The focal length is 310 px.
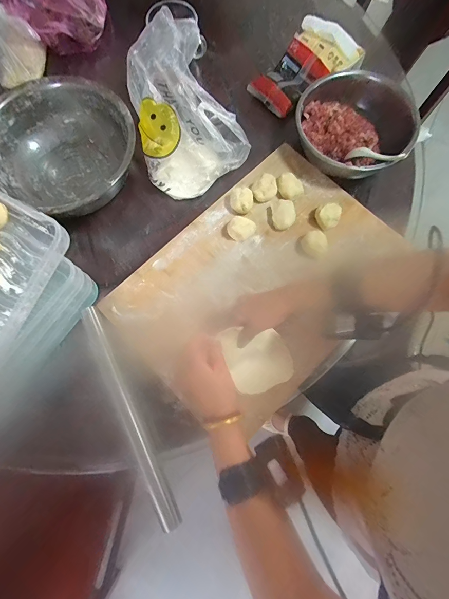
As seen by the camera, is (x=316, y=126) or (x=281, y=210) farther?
(x=316, y=126)

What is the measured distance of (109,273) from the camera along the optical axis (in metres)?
0.600

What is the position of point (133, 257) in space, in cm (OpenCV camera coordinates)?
(-17.7, -8.1, 61.1)

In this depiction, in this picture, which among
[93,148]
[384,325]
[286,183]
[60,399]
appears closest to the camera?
[384,325]

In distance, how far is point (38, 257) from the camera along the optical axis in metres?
0.487

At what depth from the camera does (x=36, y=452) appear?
0.508 metres

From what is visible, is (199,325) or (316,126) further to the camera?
(316,126)

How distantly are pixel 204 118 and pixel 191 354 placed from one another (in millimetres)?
423

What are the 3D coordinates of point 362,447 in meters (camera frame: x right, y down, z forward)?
(0.176, 0.189, 0.401)

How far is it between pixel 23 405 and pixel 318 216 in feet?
1.988

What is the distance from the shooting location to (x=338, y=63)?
2.174ft

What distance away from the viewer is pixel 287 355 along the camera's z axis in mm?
525

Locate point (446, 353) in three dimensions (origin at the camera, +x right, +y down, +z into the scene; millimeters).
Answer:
(597, 146, 847)

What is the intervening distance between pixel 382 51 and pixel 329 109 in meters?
0.316

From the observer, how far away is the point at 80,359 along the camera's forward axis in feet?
1.850

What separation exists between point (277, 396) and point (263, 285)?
0.649 ft

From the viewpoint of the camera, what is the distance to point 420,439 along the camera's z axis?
0.980ft

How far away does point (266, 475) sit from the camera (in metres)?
0.366

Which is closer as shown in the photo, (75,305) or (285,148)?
(75,305)

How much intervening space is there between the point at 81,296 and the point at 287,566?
0.475 metres

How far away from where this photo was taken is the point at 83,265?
1.988 ft

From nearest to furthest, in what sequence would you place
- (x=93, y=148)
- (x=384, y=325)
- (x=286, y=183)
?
(x=384, y=325)
(x=286, y=183)
(x=93, y=148)

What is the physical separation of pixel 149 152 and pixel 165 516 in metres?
0.608
